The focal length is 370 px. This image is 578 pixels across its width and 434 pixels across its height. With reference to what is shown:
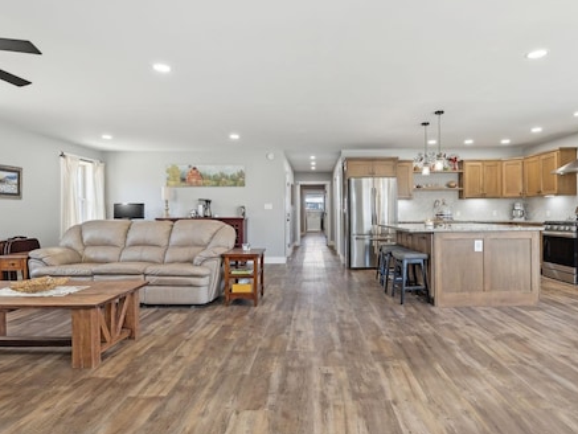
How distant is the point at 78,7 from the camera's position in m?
2.46

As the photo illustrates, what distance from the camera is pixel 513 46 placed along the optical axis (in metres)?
2.82

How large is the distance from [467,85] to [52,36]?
12.1 feet

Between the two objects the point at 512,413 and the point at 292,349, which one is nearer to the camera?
the point at 512,413

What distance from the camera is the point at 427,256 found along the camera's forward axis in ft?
14.3

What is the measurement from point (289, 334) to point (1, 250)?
4.47 metres

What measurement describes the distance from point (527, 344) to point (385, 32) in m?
2.66

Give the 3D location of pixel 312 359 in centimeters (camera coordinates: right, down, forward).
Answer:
(18, 105, 274)

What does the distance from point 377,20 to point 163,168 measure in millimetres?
6663

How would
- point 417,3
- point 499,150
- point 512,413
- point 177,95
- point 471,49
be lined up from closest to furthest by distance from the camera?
point 512,413
point 417,3
point 471,49
point 177,95
point 499,150

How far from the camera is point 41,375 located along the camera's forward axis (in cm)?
264

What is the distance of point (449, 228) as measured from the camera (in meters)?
4.23

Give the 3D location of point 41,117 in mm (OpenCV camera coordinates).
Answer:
(-3369, -1373, 5411)

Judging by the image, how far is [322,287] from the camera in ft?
17.6

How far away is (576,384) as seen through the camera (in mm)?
2178

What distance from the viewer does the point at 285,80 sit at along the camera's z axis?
12.1ft

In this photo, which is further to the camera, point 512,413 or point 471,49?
point 471,49

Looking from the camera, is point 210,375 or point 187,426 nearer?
point 187,426

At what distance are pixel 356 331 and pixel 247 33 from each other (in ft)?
8.57

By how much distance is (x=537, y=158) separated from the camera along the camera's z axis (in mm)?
6441

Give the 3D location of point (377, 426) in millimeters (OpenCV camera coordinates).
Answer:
(449, 1051, 1844)

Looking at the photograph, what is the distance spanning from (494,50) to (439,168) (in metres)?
2.06

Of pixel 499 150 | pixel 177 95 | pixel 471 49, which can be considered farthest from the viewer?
pixel 499 150
